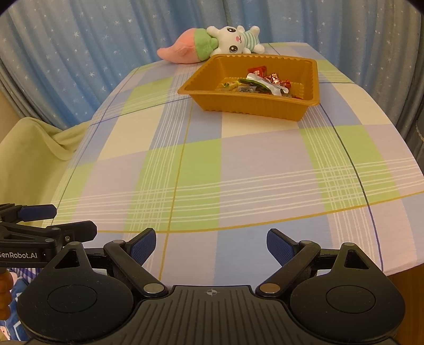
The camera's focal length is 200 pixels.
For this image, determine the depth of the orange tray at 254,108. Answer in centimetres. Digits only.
35.2
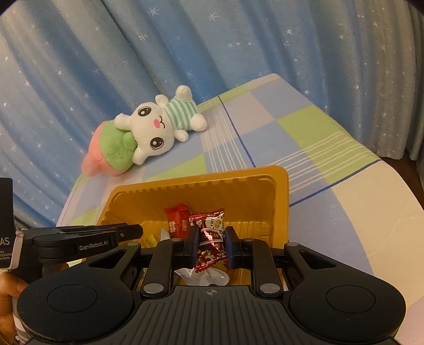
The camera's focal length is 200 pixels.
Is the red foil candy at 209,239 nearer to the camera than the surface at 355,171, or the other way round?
red foil candy at 209,239
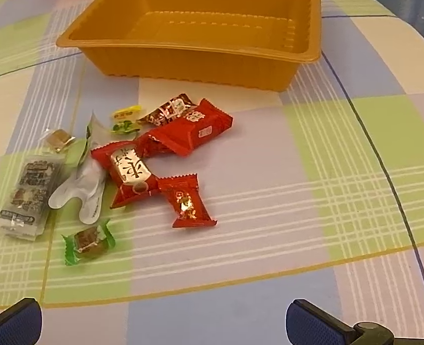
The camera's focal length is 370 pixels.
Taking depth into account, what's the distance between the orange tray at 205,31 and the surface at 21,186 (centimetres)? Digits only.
30.6
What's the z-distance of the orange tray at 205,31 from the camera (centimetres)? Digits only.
47.1
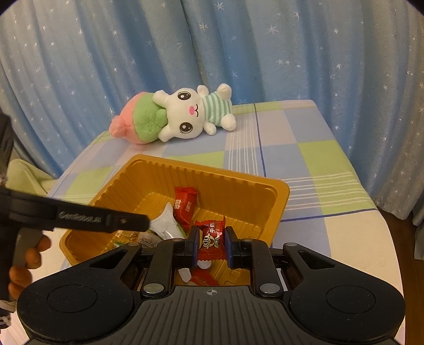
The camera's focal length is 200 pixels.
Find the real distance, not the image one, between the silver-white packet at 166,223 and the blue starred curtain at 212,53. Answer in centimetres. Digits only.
52.0
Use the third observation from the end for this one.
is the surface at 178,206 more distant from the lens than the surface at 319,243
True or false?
true
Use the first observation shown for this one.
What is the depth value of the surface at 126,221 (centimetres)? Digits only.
29.7
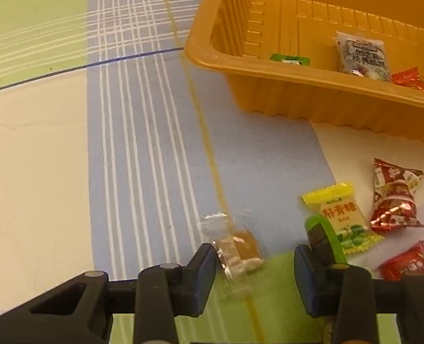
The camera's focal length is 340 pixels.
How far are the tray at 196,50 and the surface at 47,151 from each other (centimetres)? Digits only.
12.0
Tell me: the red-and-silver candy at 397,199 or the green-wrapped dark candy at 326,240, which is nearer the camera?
green-wrapped dark candy
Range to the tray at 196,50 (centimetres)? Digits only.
16.4
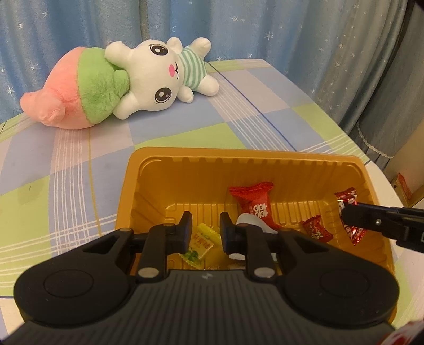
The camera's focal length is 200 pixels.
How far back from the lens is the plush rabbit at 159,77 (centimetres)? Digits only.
26.9
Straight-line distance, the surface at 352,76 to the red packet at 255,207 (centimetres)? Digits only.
109.8
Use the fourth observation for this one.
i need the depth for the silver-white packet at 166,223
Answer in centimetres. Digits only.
25.6
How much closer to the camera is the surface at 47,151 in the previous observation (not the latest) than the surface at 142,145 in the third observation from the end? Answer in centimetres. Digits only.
30.9
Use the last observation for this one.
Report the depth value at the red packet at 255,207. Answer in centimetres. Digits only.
19.3
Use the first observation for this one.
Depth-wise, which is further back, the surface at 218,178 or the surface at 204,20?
surface at 204,20
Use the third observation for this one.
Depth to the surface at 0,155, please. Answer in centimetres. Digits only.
36.3
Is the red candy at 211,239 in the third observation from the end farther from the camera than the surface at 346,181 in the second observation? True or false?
false
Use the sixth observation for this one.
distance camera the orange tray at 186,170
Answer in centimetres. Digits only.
19.1
